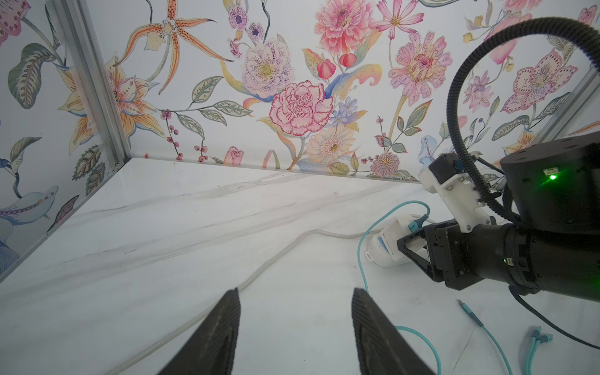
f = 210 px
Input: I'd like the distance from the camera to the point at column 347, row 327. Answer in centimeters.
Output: The depth is 28.9 cm.
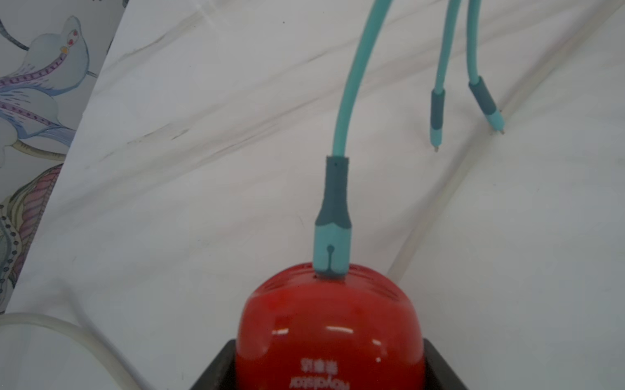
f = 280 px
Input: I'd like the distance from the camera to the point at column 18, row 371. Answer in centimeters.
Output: The depth is 20.6 cm.
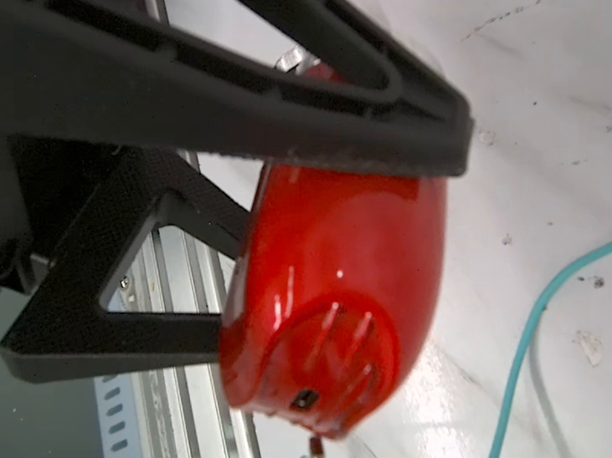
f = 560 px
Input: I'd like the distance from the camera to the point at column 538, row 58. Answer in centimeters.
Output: The depth is 24.9 cm.
